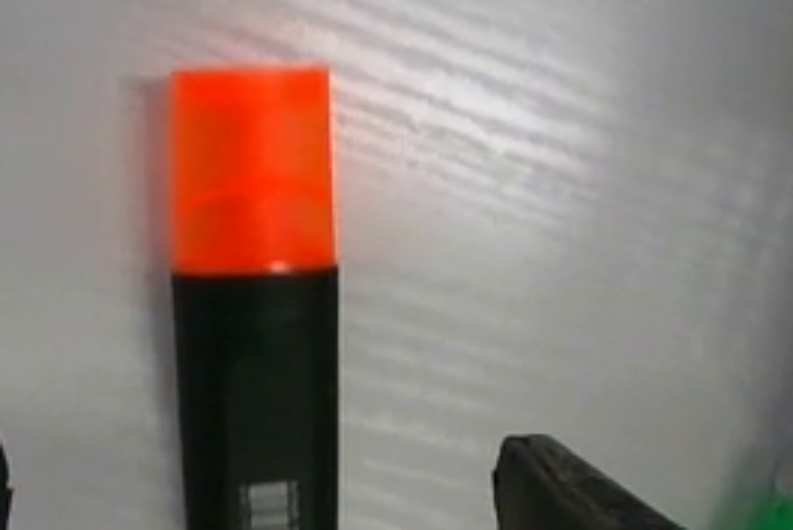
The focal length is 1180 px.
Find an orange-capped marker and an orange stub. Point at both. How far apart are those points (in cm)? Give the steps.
Orange-capped marker: pixel (255, 229), depth ≈ 18.4 cm
Orange stub: pixel (246, 124), depth ≈ 18.2 cm
Gap in the image plane ≈ 1.6 cm
Depth gap = 18.4 - 18.2 = 0.2 cm
Distance = √(gap in the image plane² + depth gap²) = √(1.6² + 0.2²) = 1.6 cm
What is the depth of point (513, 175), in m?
0.209
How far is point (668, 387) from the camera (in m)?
0.221
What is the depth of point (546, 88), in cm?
20.9
